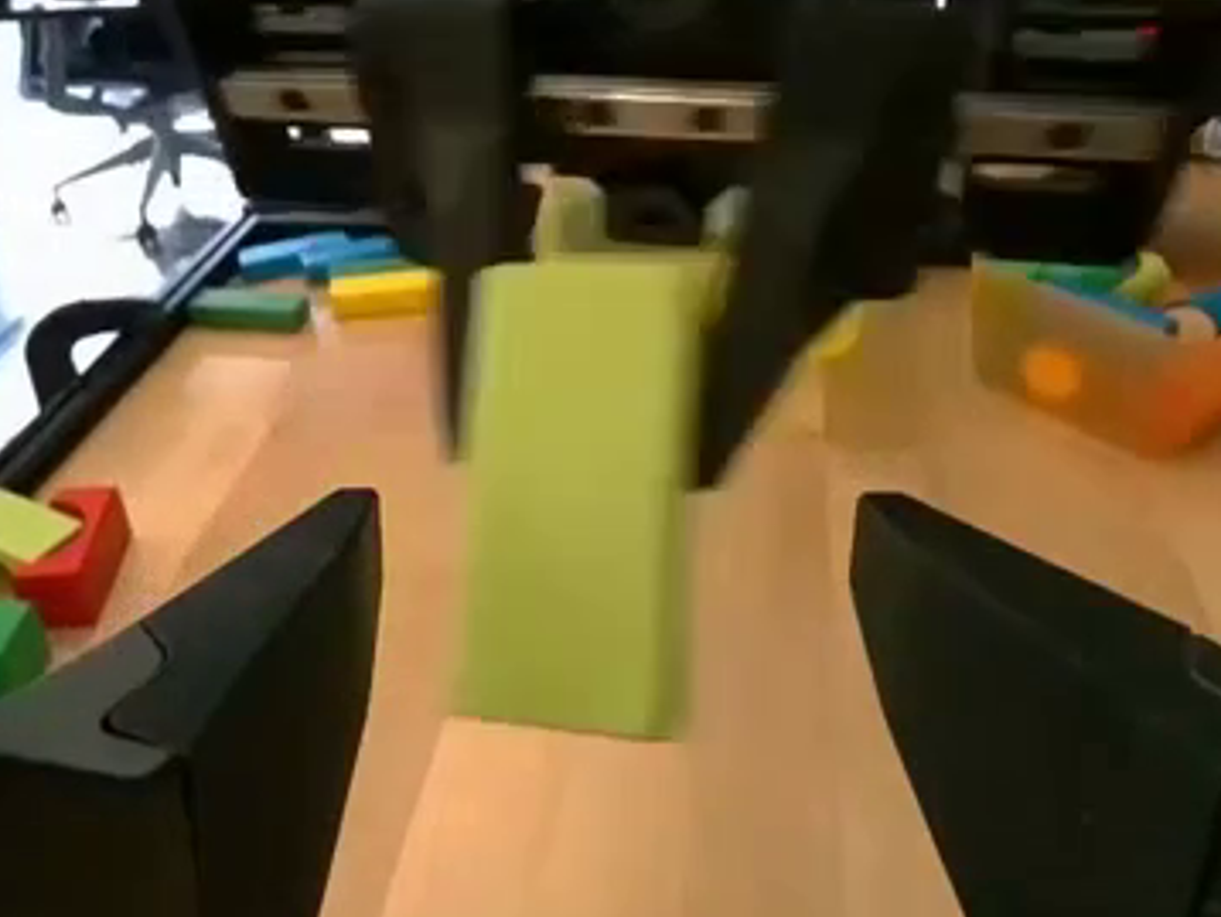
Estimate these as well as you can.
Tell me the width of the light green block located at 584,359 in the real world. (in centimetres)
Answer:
2.9 centimetres
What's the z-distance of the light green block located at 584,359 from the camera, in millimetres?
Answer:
147 millimetres
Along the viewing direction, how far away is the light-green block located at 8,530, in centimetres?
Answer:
47.9 centimetres
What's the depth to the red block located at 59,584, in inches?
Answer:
17.9 inches
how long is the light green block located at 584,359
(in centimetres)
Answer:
6.2 centimetres
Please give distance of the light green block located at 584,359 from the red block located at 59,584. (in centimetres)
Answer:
37.5 centimetres
